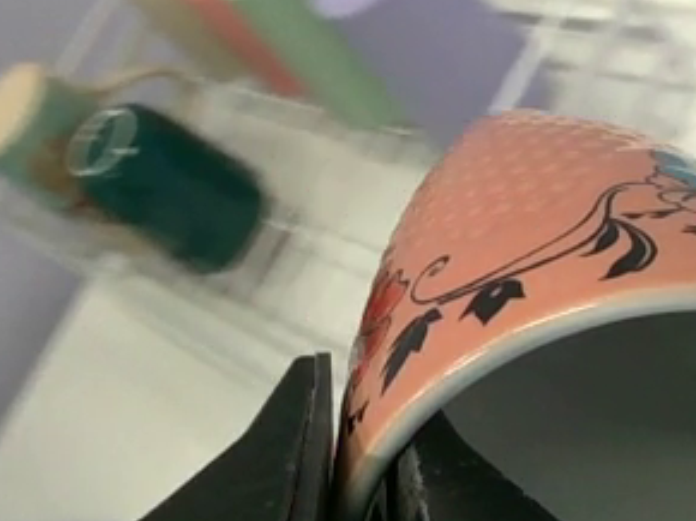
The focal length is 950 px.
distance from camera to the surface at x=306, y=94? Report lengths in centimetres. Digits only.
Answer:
65.8
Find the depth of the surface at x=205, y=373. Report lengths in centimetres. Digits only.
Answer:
67.1
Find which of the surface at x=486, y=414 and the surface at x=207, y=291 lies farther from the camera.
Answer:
surface at x=207, y=291
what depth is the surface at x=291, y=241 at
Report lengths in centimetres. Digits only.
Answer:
67.3
